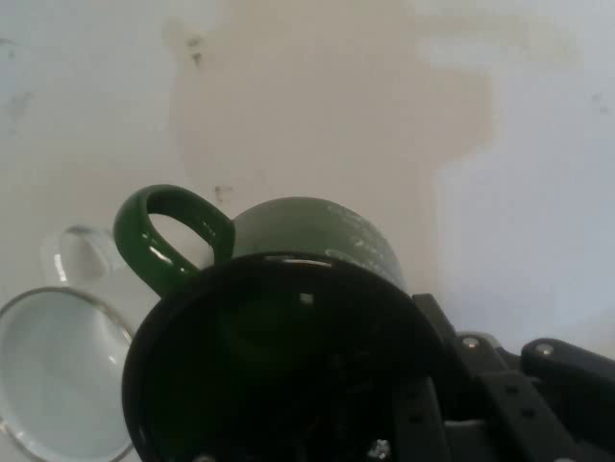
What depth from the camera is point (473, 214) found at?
0.917 feet

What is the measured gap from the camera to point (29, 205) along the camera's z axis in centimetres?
34.6

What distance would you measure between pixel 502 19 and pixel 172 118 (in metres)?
0.17

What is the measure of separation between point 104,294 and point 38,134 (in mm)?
128

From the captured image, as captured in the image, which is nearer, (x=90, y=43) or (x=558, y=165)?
(x=558, y=165)

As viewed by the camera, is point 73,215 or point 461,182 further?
point 73,215

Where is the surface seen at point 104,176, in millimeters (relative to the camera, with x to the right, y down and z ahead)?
(-115, -30, 330)

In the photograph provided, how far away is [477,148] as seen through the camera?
0.28m

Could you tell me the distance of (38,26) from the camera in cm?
32.8

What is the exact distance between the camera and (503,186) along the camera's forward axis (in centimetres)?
27.4

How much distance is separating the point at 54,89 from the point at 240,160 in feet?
0.39

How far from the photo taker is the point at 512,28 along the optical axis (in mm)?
264

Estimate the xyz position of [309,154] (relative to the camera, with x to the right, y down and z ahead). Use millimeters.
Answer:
(1, -39, 296)

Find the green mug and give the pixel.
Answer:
(289, 328)

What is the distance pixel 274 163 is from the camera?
0.991 ft

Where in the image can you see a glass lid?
(59, 371)

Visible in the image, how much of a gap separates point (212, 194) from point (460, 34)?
0.485ft

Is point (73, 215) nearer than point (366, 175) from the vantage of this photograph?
No

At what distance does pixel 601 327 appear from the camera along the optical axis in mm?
273
